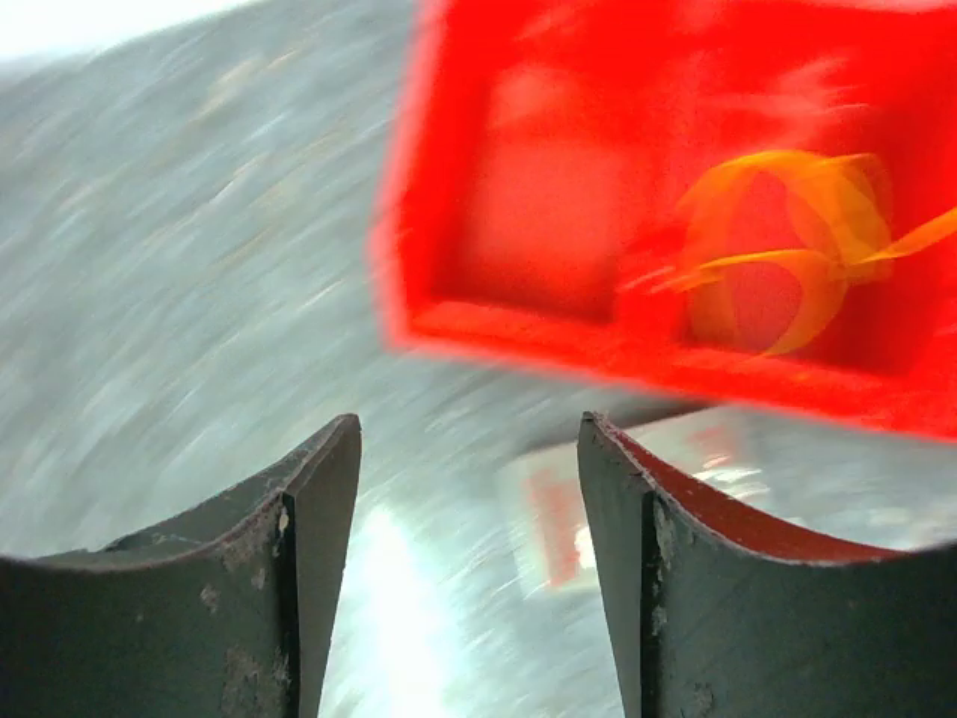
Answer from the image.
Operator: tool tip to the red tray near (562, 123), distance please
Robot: 24.0 cm.
